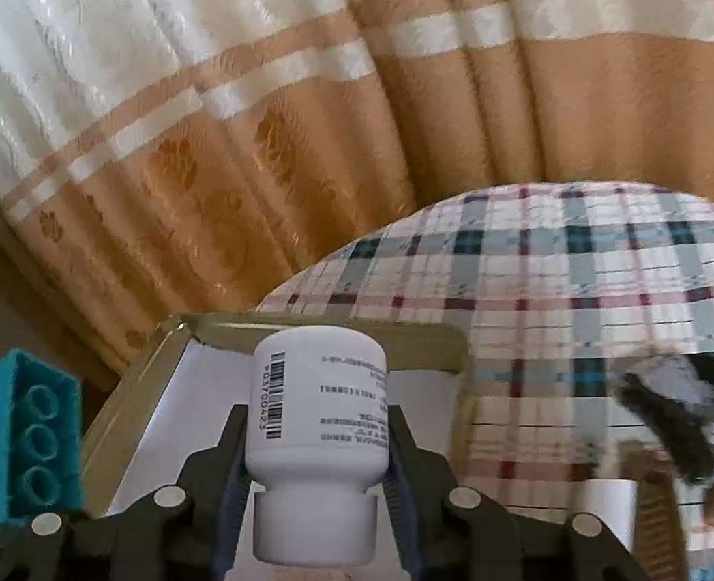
**Question:** If I'm looking through this camera, how far away is the spot at pixel 151,45 (millimeters)? Roughly is fine. Leave out the unit.
**Answer:** 423

**Question:** Tell me which of the spot at pixel 41,440 and the spot at pixel 300,180 sits nearer to the lens.
**Answer:** spot at pixel 41,440

**Question:** Please compute the straight-line distance between the spot at pixel 284,270 and the spot at pixel 41,440. (Unit: millimeters) Roughly is fine. Leave out the unit.
**Answer:** 588

**Question:** From this vantage point, how far off is the spot at pixel 477,257 (millimeters)? Roughly is fine. Leave out the unit.
**Answer:** 284

**Question:** I need to know if the spot at pixel 587,371 is closer than 300mm to the camera.
**Answer:** Yes

**Question:** Now find how far the spot at pixel 477,257 is from the spot at pixel 513,27. (Unit: millimeters) Roughly is fine. Leave out the unit.
**Answer:** 191

**Question:** Need to know the nearer one: the spot at pixel 284,270 or the spot at pixel 513,27.
**Answer:** spot at pixel 513,27

